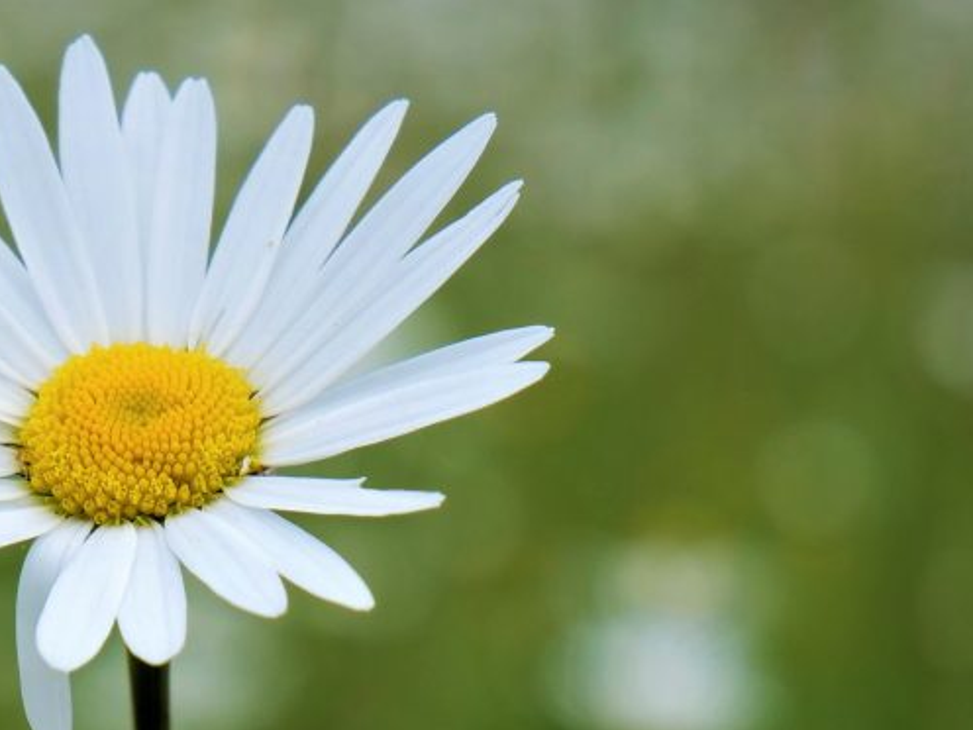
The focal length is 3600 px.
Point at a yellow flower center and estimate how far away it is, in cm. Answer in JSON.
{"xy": [140, 434], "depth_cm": 20.9}
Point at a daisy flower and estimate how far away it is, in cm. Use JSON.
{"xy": [118, 369], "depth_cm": 21.4}
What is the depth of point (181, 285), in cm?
21.8
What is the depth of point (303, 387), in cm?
21.2
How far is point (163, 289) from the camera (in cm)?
21.9
